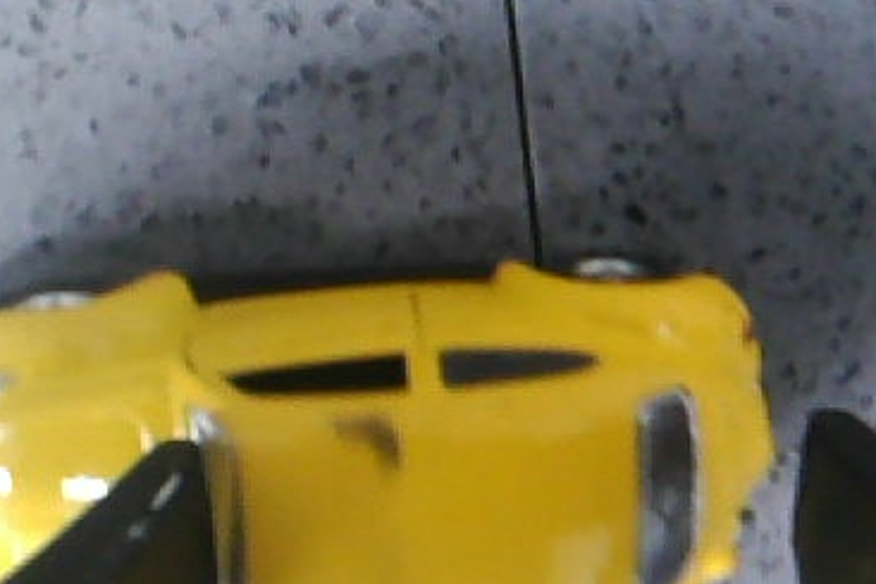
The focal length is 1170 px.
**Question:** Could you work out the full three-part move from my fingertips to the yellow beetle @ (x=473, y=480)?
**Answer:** 0.2 in to the left, 0.2 in up and 0.1 in back, relative to the hand.

